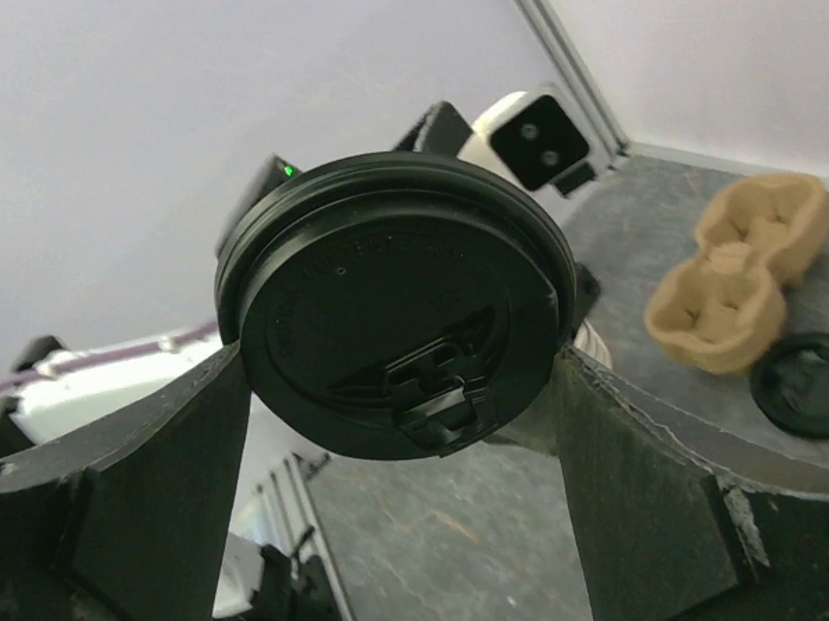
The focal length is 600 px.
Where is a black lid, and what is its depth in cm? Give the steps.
Pixel: (815, 381)
Opposite edges: (817, 334), (817, 438)
Size in pixels = 438 − 334 = 104 px
True size ≈ 8.9 cm
Distance from the camera = focal length × true size ÷ size in pixels = 600 × 8.9 ÷ 104 = 51.3 cm
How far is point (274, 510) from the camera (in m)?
0.894
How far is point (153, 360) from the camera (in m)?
0.406
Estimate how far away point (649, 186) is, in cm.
84.2
